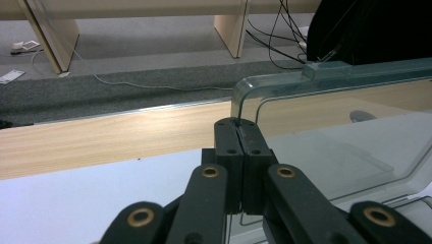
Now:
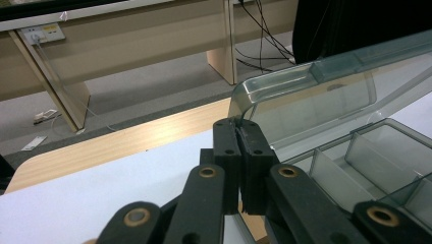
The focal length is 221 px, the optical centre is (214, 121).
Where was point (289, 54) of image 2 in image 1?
[302, 38]
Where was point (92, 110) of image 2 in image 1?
[79, 53]
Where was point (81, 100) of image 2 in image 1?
[68, 39]
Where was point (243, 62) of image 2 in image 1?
[251, 35]
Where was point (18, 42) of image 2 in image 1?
out of view
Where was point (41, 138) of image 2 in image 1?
[18, 73]
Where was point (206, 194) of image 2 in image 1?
on the gripper
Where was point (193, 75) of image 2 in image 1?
[195, 37]
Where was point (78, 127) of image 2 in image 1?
[62, 69]
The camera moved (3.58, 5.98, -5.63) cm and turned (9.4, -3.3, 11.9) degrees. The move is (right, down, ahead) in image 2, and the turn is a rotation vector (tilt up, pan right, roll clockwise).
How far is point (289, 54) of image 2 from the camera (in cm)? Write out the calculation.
Same point in image 1: (302, 38)
Lens distortion: small
Without the rotation = (302, 38) rotated by (-9.4, 3.3, -11.9) degrees = (297, 59)
Shift in x = 297 - 289 = 8 px, too small to triangulate
Estimated depth: about 210.0 cm
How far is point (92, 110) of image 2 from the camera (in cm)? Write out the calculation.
Same point in image 1: (79, 53)
Lens distortion: small
Without the rotation = (79, 53) rotated by (-9.4, 3.3, -11.9) degrees = (92, 118)
Shift in y = 118 - 110 = 8 px, too small to triangulate
Estimated depth: about 175.8 cm
